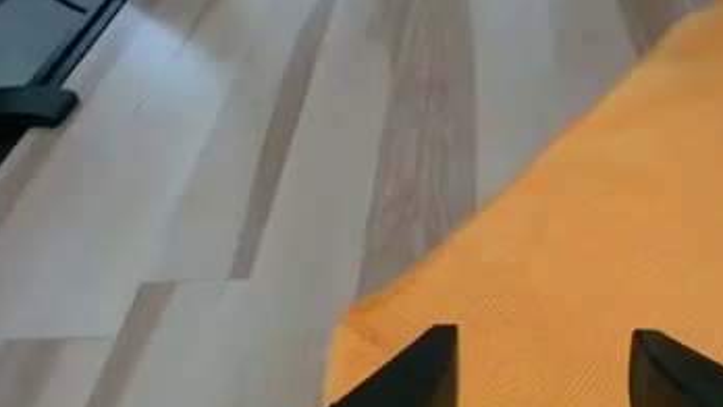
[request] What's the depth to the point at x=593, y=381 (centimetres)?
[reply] Approximately 21.5 cm
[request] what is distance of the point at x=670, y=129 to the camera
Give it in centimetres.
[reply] Approximately 29.2 cm
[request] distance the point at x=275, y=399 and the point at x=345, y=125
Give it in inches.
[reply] Approximately 6.1 in
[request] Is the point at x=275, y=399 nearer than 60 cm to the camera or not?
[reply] Yes
